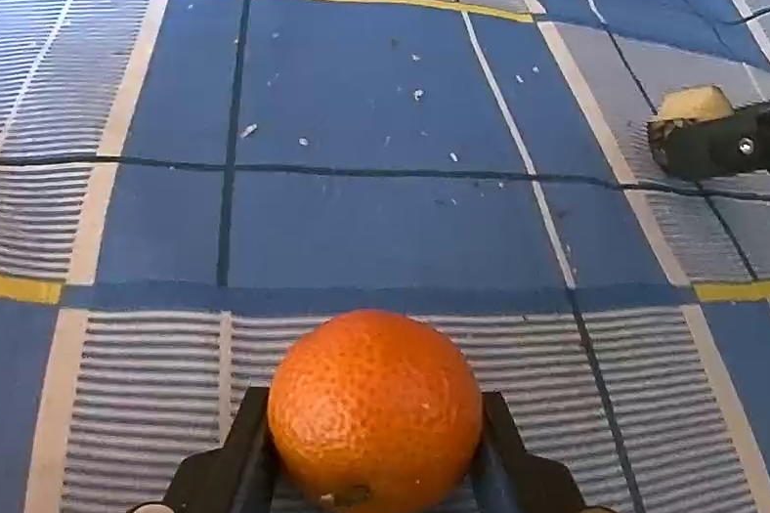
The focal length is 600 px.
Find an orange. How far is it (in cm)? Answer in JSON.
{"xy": [373, 398], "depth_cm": 9.7}
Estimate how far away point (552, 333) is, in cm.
15.4
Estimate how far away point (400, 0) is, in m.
0.253
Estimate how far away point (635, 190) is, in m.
0.198
